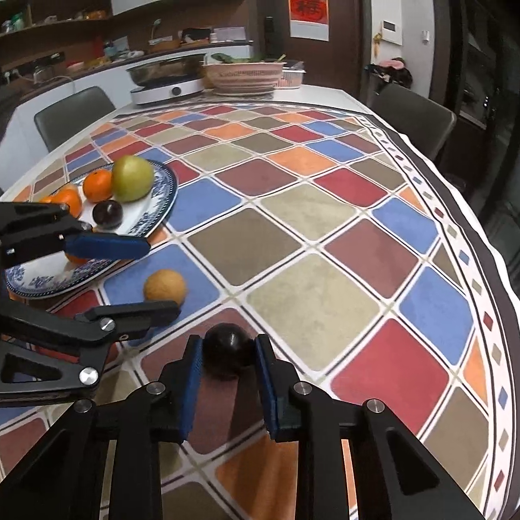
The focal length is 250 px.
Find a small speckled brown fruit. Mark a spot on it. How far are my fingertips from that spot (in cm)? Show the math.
Where the fingertips would meet: pixel (230, 343), depth ≈ 12.9 cm
Small speckled brown fruit: pixel (165, 284), depth ≈ 14.2 cm
Ahead = object depth − fingertip depth = 14.2 − 12.9 = 1.3 cm
Right of the fingertips ≈ -3.8 cm
Down from the fingertips ≈ -3.1 cm
Total distance = √(ahead² + right² + down²) = √(1.3² + (-3.8)² + (-3.1)²) = 5.1 cm
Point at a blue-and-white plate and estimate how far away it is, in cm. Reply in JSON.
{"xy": [45, 277], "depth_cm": 17.3}
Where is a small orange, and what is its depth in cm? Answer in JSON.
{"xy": [96, 187], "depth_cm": 22.8}
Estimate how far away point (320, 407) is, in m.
0.065
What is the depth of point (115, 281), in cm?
17.3
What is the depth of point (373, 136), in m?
0.349
